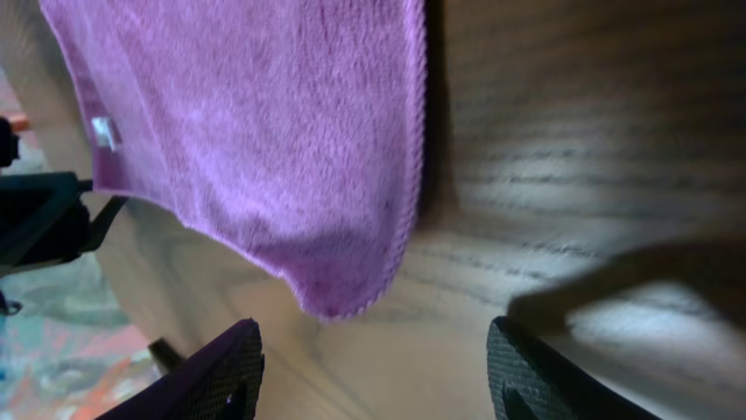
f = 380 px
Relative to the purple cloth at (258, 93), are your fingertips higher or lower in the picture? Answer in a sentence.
The fingertips are lower in the picture.
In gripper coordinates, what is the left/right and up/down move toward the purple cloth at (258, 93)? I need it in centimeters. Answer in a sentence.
Aligning the claw with the purple cloth at (258, 93) in gripper coordinates takes 3.7 cm to the left and 5.4 cm up.
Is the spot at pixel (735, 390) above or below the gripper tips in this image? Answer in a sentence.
In the image, the spot at pixel (735, 390) is below the gripper tips.
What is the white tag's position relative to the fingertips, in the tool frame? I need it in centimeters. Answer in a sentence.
Using the gripper's own axes, the move from the fingertips to the white tag is 18.7 cm to the left, 1.7 cm up and 18.8 cm forward.
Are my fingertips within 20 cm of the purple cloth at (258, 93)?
yep
